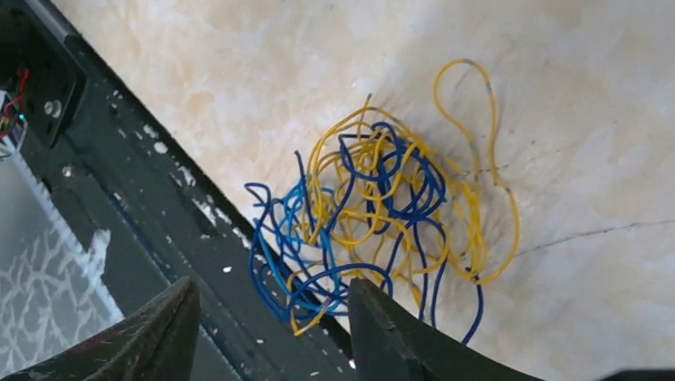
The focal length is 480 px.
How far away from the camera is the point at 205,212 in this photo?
0.29 m

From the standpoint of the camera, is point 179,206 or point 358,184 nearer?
point 358,184

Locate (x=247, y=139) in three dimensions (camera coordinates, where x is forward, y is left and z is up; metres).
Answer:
(0.273, 0.052, 0.029)

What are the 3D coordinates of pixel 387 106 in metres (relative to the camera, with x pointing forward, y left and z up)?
(0.229, -0.022, 0.039)

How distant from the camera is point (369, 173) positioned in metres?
0.22

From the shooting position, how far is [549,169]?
0.20 metres

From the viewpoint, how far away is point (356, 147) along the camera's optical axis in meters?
0.23

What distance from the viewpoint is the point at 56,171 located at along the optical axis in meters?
0.36

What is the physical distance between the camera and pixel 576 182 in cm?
19.1

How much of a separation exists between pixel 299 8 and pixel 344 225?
0.12 m

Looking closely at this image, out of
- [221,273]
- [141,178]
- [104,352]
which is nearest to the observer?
[104,352]

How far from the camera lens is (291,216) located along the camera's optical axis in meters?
0.24

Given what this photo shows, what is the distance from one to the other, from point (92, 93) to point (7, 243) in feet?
0.58

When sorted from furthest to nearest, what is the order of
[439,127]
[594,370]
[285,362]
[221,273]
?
[221,273]
[285,362]
[439,127]
[594,370]

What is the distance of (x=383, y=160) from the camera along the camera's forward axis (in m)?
0.22

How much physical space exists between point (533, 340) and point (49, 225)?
1.178 ft

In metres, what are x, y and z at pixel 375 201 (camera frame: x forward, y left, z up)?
(0.217, -0.016, -0.005)

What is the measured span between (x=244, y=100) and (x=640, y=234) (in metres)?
0.20

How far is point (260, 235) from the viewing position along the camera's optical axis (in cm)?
26.0

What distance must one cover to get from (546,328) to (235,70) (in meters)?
0.20

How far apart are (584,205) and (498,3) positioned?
0.286ft

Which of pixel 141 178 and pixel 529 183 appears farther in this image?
pixel 141 178

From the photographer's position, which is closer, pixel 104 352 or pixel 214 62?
pixel 104 352
